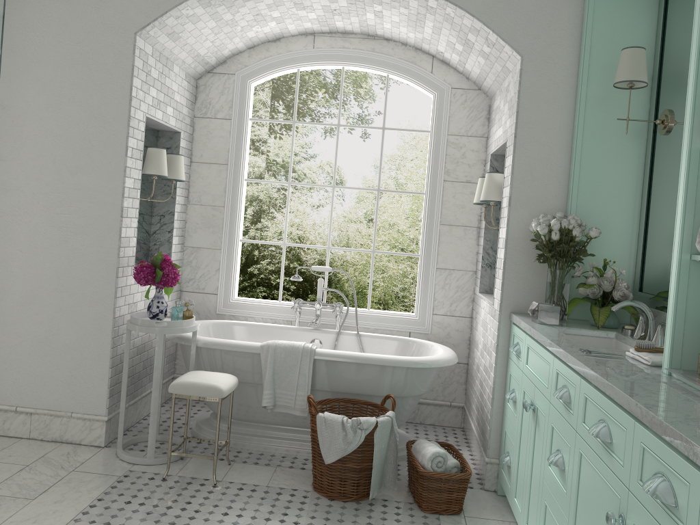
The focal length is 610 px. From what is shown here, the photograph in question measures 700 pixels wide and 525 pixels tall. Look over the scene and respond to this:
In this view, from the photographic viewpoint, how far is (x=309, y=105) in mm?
10247

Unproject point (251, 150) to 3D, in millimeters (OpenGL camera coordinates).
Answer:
(-1685, 1472, -10331)

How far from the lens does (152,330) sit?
378 centimetres

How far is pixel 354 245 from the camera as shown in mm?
10210

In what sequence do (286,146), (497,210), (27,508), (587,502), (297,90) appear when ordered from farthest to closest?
1. (286,146)
2. (297,90)
3. (497,210)
4. (27,508)
5. (587,502)

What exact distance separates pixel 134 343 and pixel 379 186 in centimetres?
228

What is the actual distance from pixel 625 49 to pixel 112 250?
134 inches

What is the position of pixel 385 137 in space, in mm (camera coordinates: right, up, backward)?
(601, 1675, -10150)

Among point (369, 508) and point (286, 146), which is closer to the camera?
point (369, 508)

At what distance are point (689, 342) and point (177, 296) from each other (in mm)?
3983

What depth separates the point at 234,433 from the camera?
426cm

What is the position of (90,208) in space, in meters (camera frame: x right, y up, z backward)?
(-1.72, 0.19, -4.02)

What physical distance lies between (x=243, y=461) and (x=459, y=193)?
2.65m

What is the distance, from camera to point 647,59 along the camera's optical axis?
3.68m

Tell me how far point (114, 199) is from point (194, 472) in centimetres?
182

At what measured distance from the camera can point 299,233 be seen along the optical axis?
10.3 meters

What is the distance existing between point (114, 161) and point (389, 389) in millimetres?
2382

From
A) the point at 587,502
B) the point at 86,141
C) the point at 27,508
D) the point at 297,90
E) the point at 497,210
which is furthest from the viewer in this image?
the point at 297,90

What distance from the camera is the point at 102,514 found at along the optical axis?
10.3ft

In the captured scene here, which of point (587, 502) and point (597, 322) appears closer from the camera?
point (587, 502)

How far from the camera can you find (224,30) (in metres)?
4.61

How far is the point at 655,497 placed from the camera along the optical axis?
158 centimetres

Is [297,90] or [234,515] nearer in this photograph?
[234,515]
